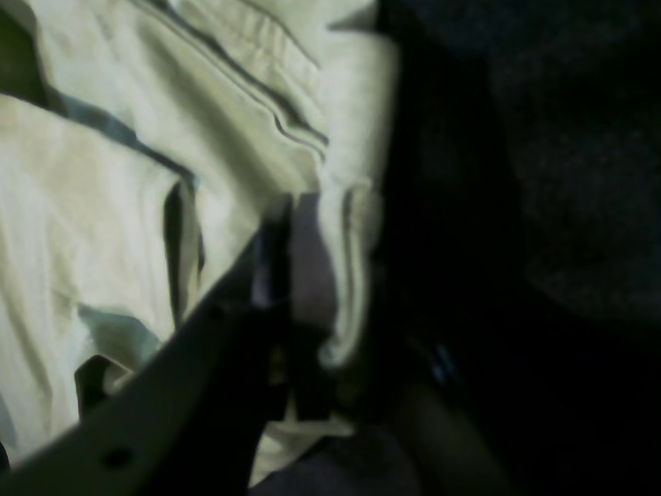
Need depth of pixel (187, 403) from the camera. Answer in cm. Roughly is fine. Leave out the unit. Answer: 7
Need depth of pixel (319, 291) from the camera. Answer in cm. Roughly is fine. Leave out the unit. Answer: 9
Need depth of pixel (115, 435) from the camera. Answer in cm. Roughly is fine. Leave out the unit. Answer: 6
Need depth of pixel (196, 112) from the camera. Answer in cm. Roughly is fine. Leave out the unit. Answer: 13
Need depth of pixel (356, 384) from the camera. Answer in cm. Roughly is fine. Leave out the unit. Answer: 9
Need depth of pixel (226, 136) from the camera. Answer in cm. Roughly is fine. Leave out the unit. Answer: 13
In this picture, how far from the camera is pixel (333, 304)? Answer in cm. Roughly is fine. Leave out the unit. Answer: 9
